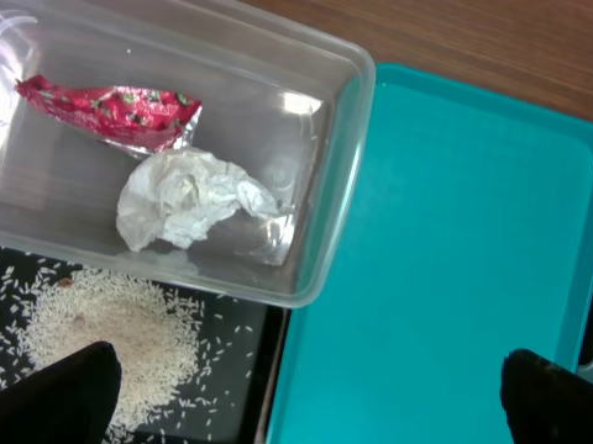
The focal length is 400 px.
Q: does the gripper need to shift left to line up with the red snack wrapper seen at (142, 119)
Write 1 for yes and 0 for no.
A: 1
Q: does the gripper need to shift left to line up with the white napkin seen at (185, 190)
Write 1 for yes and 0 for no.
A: 1
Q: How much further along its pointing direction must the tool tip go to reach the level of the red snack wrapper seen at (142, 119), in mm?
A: 261 mm.
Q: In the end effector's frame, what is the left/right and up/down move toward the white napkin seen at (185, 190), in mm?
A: Left 102 mm, down 46 mm.
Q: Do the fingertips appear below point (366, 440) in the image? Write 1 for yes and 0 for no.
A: 0.
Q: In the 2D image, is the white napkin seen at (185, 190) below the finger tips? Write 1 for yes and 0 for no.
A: 0.
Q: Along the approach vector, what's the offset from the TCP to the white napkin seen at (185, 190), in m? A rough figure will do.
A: 0.23 m.
